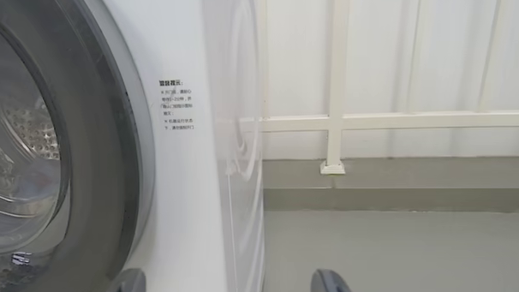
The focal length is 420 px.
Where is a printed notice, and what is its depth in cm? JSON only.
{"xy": [178, 121], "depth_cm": 39.2}
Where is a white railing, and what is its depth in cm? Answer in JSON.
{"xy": [331, 122], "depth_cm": 113.2}
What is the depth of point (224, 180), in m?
0.437
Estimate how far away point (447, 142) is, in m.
1.215
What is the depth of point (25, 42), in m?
0.360
